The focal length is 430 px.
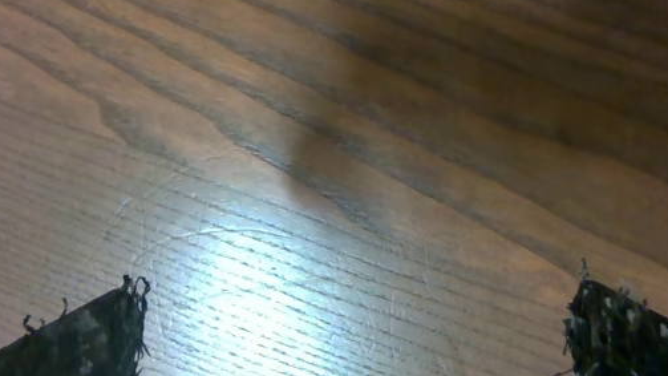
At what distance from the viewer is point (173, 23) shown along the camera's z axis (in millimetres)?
147

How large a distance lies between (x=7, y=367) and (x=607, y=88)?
0.161 meters

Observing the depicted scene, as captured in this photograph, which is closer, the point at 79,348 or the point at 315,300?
the point at 79,348

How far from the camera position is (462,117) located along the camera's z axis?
0.140 m

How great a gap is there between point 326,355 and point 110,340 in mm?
92

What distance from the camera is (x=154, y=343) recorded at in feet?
0.560

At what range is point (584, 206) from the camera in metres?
0.140

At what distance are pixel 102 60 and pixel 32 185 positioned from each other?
0.056 meters

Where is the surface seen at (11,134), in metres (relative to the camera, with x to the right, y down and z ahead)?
(-0.121, -0.020, 0.163)

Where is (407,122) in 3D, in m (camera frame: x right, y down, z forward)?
(0.025, -0.022, 0.143)

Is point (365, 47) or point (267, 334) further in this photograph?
point (267, 334)

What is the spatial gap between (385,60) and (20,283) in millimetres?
166

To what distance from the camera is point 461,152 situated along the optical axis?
142mm

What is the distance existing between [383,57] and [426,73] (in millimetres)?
15

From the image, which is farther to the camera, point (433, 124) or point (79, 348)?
point (433, 124)

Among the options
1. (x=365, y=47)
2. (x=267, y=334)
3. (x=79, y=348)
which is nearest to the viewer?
(x=79, y=348)

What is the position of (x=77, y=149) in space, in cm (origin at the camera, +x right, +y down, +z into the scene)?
(-9.5, -1.4, 16.0)

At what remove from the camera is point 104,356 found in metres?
0.084

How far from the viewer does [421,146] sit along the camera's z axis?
0.144 meters

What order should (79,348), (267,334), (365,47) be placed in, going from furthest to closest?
(267,334) → (365,47) → (79,348)

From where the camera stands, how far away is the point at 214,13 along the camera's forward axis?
14.5 cm

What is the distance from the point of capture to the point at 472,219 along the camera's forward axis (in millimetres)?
146

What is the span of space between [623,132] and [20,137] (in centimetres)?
21.2
